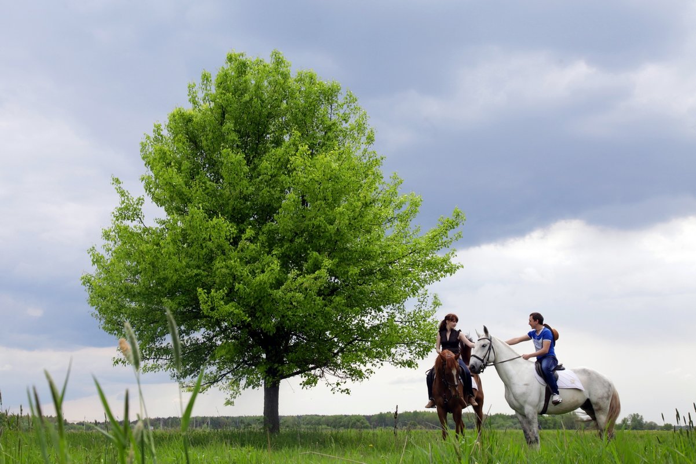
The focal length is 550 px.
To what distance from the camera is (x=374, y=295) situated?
52.1 ft

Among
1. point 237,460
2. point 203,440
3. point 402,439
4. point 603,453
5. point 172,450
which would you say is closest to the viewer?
point 603,453

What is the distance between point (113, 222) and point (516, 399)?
41.6 feet

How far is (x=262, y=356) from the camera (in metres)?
17.4

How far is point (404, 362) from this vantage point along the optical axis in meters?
16.5

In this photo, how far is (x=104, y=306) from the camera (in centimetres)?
1631

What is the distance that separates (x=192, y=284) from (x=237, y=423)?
16.6ft

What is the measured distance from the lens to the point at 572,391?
1166cm

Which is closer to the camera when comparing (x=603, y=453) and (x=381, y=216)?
(x=603, y=453)

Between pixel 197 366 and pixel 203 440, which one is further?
pixel 197 366

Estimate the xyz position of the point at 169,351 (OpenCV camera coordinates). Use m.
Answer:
(-5.48, 3.69, 17.08)

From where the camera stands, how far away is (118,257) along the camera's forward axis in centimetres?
1606

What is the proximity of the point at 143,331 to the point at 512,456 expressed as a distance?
14.5m

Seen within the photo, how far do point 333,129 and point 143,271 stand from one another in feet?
25.2

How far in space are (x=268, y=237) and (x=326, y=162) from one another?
109 inches

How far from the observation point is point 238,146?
17.8 metres

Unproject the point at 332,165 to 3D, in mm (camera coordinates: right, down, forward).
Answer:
(-413, -1792, 14938)

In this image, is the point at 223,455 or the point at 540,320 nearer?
the point at 223,455

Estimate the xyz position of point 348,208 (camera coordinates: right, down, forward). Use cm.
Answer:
(2, -65, 1513)

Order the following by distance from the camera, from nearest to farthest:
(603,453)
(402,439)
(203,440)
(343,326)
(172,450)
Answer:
(603,453) < (172,450) < (402,439) < (203,440) < (343,326)

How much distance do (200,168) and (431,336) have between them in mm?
8854

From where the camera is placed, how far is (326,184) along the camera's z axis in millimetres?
14938

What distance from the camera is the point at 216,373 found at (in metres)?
17.7
